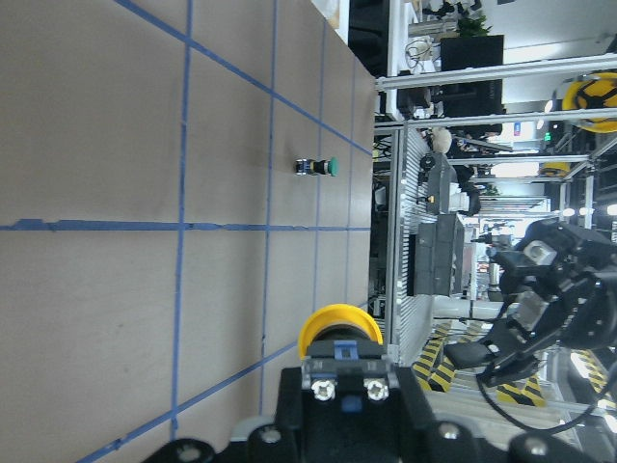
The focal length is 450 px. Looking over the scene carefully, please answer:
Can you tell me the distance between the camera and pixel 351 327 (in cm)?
19.8

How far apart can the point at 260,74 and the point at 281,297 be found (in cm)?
40.6

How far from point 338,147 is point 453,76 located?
506 mm

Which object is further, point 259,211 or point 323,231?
point 323,231

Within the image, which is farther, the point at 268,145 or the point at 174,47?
the point at 268,145

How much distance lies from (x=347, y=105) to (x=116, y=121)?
0.821 metres

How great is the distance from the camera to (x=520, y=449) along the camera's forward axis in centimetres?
10.4

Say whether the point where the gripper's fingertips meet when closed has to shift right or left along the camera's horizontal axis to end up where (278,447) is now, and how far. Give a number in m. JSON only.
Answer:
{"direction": "left", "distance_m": 0.020}

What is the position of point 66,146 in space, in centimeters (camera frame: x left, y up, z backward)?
(23.0, 8.2, -42.0)

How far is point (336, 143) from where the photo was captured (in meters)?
1.136

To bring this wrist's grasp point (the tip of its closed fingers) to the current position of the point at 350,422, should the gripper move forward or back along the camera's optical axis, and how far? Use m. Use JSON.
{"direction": "back", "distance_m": 0.020}

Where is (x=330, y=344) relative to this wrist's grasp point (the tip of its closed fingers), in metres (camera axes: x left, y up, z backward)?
(0.005, 0.016, -0.005)

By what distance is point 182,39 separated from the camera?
0.569 meters

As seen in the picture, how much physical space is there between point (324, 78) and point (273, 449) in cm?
101.3

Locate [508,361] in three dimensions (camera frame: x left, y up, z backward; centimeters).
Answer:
(-15.6, -10.1, -35.4)

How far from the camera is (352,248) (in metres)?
1.284

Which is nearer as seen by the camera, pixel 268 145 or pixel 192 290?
pixel 192 290

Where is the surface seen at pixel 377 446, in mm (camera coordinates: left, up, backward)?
(-21, -66, -139)

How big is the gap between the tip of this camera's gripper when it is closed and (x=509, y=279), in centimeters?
24.0

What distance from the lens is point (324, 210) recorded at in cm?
106.3

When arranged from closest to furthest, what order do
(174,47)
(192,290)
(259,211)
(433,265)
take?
(174,47) → (192,290) → (259,211) → (433,265)

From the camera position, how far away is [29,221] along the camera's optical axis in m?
0.389

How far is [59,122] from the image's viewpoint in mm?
412

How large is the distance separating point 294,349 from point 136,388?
0.451 metres

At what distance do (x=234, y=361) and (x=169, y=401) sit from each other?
0.156m

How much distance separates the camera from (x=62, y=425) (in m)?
0.425

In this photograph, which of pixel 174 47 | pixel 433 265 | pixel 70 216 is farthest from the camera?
pixel 433 265
